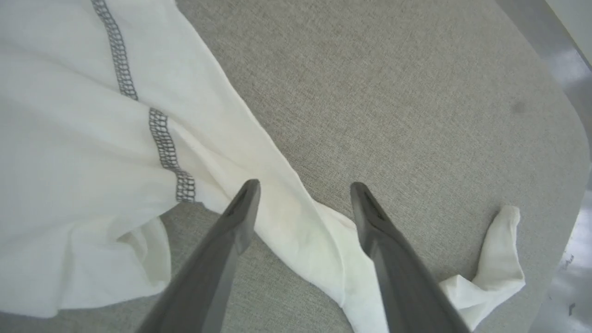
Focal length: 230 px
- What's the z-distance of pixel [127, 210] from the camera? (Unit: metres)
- The depth is 0.100 metres.
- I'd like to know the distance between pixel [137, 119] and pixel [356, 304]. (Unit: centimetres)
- I'd say 17.3 centimetres.
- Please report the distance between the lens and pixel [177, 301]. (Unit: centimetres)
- About 5.6 centimetres from the camera.
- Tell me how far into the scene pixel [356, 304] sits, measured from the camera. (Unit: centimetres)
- Around 15.4 centimetres.
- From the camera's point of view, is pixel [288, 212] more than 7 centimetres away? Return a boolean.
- True
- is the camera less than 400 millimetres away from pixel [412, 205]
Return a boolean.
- True
